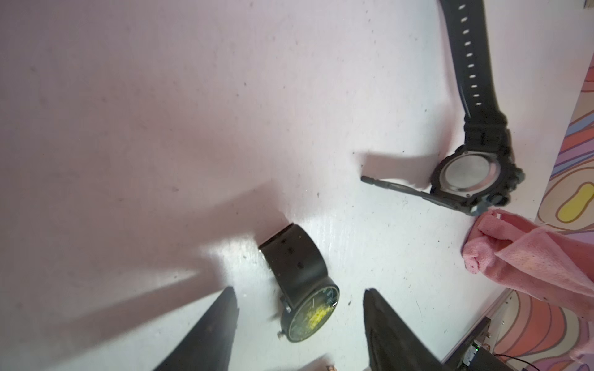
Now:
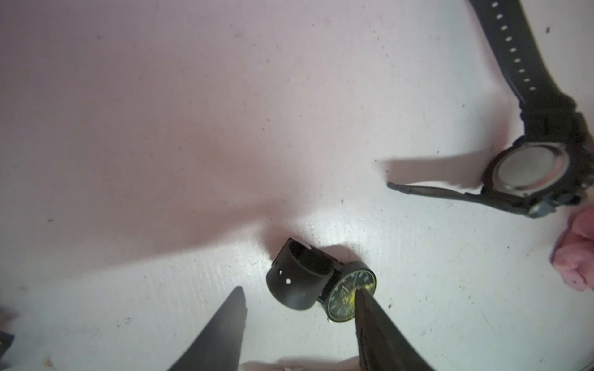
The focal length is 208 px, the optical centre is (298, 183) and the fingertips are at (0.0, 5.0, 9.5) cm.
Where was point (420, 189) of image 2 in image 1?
[394, 185]
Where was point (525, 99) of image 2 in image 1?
[470, 113]
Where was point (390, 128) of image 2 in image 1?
[369, 119]
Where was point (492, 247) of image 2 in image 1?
[429, 241]
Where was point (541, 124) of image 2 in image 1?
[479, 136]
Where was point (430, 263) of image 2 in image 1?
[385, 258]
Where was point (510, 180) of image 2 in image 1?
[454, 182]
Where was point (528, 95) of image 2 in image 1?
[474, 109]
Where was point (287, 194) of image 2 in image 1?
[260, 182]
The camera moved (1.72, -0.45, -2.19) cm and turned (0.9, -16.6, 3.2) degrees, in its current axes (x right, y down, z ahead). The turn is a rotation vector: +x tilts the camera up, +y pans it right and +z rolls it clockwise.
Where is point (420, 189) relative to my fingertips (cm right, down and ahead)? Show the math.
In image 1: (394, 185)
Lens distortion: small
Without the rotation = (394, 185) rotated by (-0.9, 16.6, -3.2) degrees = (481, 181)
Shift in x = 481 - 420 = 61 px
Pixels from centre = 481 - 298 = 183 px
Depth = (focal length × move right - pixels from centre × move ahead) / shift = (208 × 1.72 - 183 × (-2.19)) / 61 = (357.76 - (-400.77)) / 61 = 758.53 / 61 = 12.4 cm
Right of the camera = (x - centre x) × depth / focal length = (420 - 298) × 12.4 / 208 = 7.3 cm
Down from the camera = (y - centre y) × depth / focal length = (189 - 183) × 12.4 / 208 = 0.4 cm
From the fingertips = (right, down, depth) - fingertips = (7.3, 0.4, 12.4) - (0.0, 5.0, 9.5) = (7.3, -4.6, 2.9) cm
Between the fingers? no
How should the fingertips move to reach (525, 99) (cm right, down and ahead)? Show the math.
In image 1: (470, 113)
Lens distortion: small
Without the rotation = (470, 113) rotated by (-0.9, 16.6, -3.2) degrees = (600, 76)
Shift in x = 600 - 525 = 75 px
Pixels from centre = 600 - 298 = 302 px
Depth = (focal length × move right - pixels from centre × move ahead) / shift = (208 × 1.72 - 302 × (-2.19)) / 75 = (357.76 - (-661.38)) / 75 = 1019.14 / 75 = 13.6 cm
Right of the camera ≈ 15.0 cm
Down from the camera ≈ -5.2 cm
From the fingertips = (right, down, depth) - fingertips = (15.0, -5.2, 13.6) - (0.0, 5.0, 9.5) = (15.0, -10.2, 4.1) cm
Between the fingers? no
